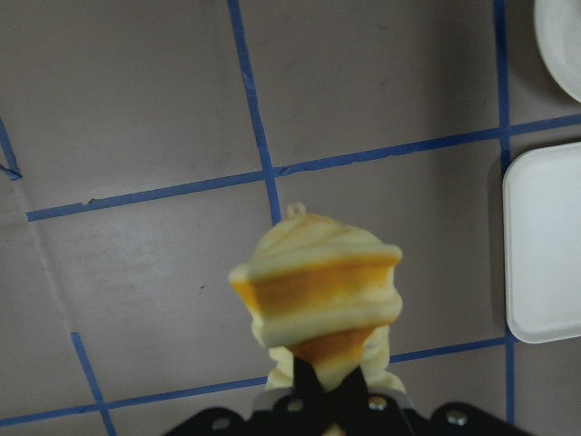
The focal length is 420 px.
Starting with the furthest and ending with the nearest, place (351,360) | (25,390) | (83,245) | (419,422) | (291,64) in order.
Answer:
(25,390) → (83,245) → (291,64) → (351,360) → (419,422)

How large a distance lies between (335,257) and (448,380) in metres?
0.45

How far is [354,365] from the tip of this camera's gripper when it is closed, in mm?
29

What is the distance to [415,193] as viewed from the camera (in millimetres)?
435

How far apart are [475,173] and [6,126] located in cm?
46.4

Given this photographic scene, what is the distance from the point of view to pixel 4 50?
1.263 feet

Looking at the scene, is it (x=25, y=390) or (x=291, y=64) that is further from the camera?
(x=25, y=390)

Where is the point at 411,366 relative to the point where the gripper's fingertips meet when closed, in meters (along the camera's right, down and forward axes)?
(0.129, 0.117, 0.337)

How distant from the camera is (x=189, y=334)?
18.75 inches

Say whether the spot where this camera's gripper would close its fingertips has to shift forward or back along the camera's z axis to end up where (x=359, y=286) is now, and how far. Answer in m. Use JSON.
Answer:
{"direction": "back", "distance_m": 0.026}

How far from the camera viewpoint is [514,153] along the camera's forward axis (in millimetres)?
426

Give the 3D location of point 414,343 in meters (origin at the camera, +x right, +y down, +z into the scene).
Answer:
(0.141, 0.145, 0.488)

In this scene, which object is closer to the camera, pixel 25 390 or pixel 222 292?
pixel 222 292

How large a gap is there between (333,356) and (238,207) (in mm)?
314

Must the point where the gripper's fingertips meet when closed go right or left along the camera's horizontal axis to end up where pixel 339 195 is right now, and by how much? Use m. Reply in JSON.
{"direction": "right", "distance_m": 0.037}

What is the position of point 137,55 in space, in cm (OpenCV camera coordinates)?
(-14.3, -15.0, 39.0)

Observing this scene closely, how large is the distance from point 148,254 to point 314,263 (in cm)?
35.6

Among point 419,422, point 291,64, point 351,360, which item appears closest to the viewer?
point 419,422

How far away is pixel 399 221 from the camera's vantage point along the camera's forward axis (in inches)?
17.45

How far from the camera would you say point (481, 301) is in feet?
1.55

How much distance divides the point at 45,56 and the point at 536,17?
0.45 metres

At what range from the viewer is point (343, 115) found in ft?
1.35

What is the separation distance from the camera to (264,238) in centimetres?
14.8

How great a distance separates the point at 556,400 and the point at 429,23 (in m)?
0.47

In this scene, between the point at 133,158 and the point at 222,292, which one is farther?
the point at 222,292

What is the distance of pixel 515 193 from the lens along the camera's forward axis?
43.6 centimetres

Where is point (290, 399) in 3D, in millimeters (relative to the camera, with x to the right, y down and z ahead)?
(-1, 50, 116)
